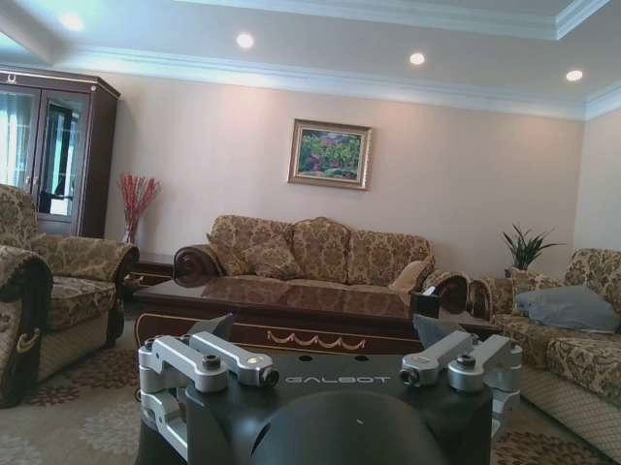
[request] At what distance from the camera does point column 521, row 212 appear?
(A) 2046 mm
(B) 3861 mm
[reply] B
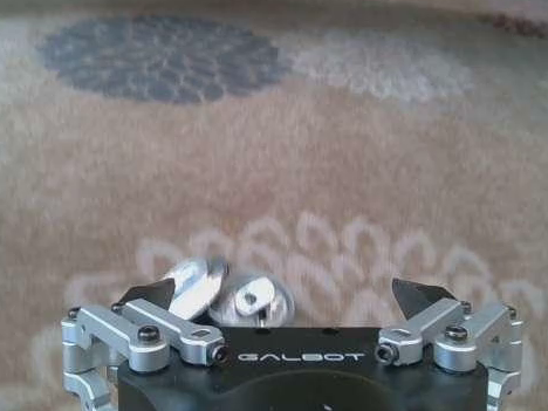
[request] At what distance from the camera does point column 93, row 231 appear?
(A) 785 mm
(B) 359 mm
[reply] B
